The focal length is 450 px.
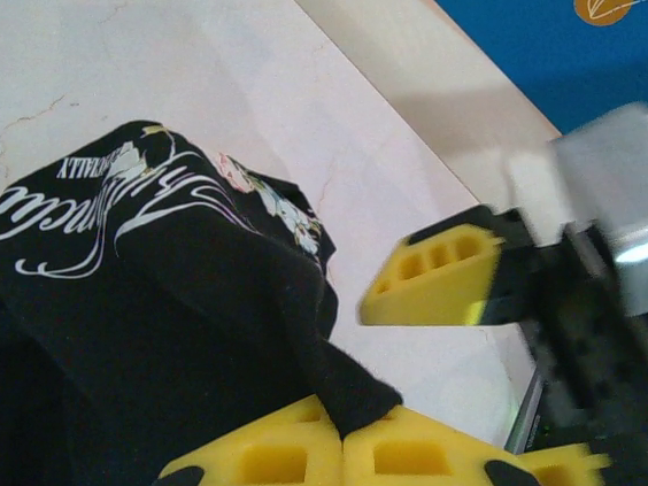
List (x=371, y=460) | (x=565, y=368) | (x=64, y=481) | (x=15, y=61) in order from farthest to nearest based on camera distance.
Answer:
(x=15, y=61), (x=64, y=481), (x=565, y=368), (x=371, y=460)

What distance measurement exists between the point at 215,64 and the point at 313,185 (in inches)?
6.91

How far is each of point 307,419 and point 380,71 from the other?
68.8 cm

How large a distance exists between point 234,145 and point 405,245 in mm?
300

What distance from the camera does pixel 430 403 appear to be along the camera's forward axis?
1.321 feet

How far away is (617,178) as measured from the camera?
106 mm

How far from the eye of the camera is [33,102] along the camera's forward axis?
14.27 inches

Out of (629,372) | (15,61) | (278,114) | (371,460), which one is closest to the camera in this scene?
(371,460)

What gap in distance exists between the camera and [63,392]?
0.250 meters

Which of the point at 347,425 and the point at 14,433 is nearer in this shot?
the point at 347,425

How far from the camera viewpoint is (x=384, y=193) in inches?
21.06

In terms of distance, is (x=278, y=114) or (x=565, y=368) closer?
(x=565, y=368)

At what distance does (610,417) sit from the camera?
14.6cm

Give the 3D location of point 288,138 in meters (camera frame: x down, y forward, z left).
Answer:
(-0.115, 0.499, 0.038)

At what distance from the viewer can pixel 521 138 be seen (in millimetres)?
622

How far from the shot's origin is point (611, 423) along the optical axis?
146mm

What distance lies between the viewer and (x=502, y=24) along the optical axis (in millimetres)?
576

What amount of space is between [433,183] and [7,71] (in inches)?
18.45

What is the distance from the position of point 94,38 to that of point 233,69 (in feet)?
0.463

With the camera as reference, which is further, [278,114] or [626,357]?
[278,114]

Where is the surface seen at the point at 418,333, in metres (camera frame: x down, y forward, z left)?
(0.089, 0.442, -0.094)

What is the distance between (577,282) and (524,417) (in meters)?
0.340

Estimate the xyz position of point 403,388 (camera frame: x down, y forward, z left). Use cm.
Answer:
(12.9, 39.7, -7.1)
